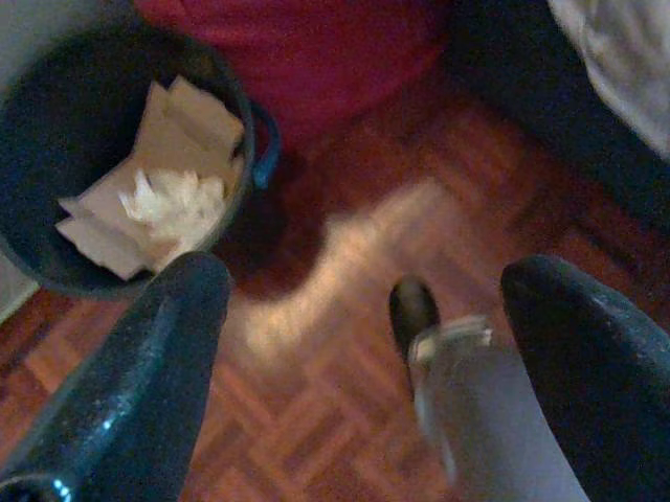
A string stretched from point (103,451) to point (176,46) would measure 0.49 metres.
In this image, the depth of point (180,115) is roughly 0.53 metres.
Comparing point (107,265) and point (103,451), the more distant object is point (107,265).
